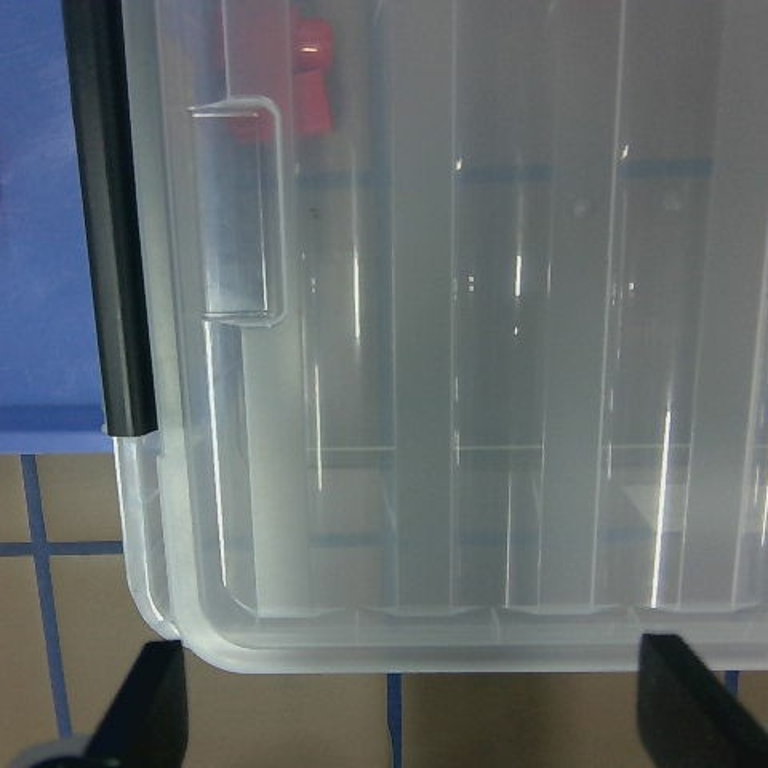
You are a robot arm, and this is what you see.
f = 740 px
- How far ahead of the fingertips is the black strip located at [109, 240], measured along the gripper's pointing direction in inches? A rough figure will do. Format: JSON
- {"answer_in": 5}
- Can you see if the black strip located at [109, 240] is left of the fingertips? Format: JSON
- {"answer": true}
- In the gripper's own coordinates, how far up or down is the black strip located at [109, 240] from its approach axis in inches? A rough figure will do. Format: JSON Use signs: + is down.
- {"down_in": -4}
